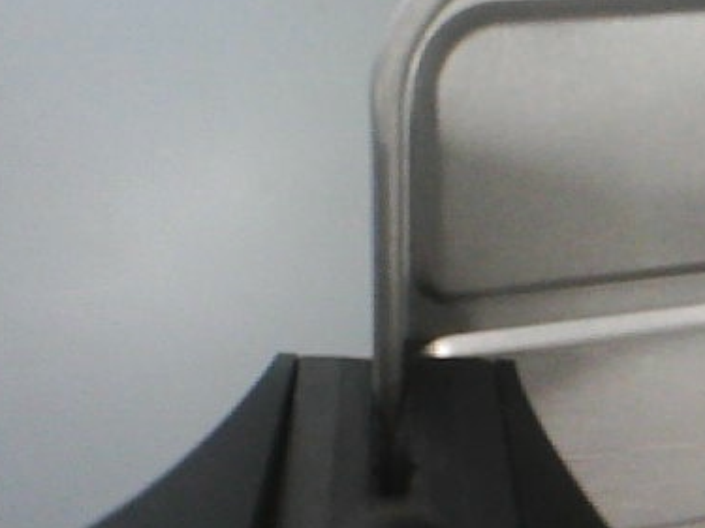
Q1. How far back from the lens is the point at column 508, row 190?
A1. 132 mm

Q2. Is the camera closer to the point at column 376, row 433 than to the point at column 423, row 316? Answer yes or no.
A2. Yes

Q3. What is the distance between the camera and the point at column 587, row 139?
A3. 133 mm

Q4. Can you tell how far the point at column 425, row 331 is from the camera?
A4. 130 mm

Q5. depth of the point at column 604, row 124
A5. 133 mm

